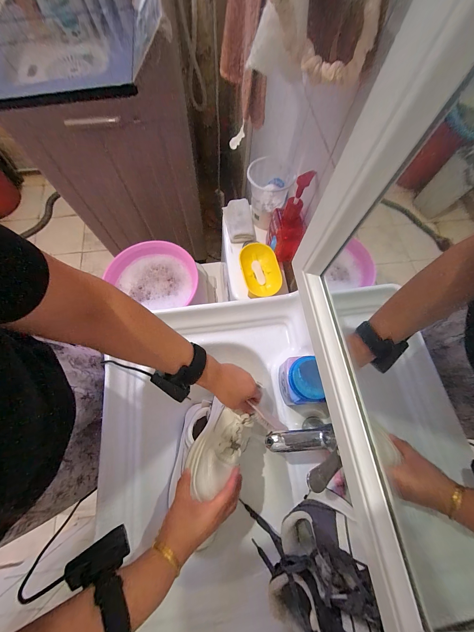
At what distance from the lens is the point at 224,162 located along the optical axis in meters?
1.180

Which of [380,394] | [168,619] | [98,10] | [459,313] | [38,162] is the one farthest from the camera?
[98,10]

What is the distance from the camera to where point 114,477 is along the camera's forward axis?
1.441 feet

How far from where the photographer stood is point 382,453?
1.417 feet

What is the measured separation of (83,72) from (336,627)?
53.98 inches

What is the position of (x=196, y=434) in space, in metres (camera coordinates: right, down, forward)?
(-0.087, 0.258, 0.513)

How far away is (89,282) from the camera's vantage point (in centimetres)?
27.7

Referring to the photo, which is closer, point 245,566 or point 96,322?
point 96,322

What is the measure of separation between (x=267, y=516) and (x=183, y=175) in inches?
47.71

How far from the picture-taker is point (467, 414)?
554 millimetres

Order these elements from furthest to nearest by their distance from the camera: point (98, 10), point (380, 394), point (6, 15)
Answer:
point (6, 15) > point (98, 10) > point (380, 394)

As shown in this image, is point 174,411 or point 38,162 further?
point 38,162

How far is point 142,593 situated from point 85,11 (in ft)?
6.909

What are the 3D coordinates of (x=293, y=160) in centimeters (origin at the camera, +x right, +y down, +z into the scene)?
(14.9, -41.3, 62.4)

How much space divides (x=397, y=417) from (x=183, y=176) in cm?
116.8

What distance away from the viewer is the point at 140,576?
0.950ft

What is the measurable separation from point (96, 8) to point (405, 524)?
2302 mm

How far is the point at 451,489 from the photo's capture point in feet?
1.178

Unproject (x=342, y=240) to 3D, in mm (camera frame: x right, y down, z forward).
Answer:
(85, -61, 190)

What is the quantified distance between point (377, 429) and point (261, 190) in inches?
23.14

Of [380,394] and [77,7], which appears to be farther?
[77,7]

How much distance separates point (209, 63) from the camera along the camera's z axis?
1.111 meters

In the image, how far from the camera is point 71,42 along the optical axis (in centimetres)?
133.3
